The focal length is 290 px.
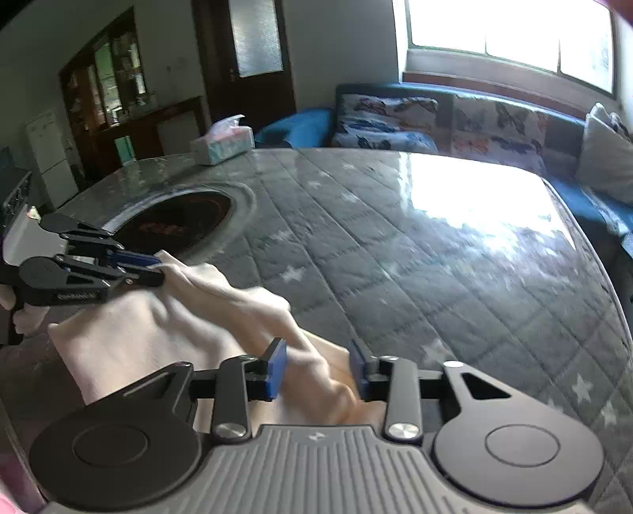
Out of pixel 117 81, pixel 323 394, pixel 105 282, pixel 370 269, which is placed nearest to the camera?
pixel 323 394

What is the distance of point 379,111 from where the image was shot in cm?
156.2

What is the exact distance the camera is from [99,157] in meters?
2.944

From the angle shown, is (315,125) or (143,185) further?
(315,125)

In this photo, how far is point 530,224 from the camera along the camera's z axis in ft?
1.027

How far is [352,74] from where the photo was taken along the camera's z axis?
1656mm

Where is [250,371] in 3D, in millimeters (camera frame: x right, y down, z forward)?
(-22, 33, 93)

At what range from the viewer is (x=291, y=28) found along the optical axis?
1537 millimetres

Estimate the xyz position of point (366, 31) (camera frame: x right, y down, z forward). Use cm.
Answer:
(32.4, -158.9, 142.5)

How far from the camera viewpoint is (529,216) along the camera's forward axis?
330 millimetres

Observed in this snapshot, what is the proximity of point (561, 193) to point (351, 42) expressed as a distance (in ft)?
5.194

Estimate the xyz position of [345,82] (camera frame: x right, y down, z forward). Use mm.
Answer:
(200, -1313, 1700)

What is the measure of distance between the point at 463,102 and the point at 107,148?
3.988 m

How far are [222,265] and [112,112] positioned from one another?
4527 millimetres

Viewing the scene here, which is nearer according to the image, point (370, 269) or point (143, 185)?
point (370, 269)

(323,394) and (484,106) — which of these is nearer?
(323,394)

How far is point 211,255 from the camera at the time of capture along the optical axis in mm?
323

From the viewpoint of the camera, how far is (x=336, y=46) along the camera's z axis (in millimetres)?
1550

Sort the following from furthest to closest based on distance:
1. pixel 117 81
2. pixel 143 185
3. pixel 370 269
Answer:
pixel 117 81 → pixel 143 185 → pixel 370 269

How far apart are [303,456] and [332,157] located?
55.9cm

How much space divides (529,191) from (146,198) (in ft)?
2.353

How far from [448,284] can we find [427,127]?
5.412 ft

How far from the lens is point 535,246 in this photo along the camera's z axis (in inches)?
10.97
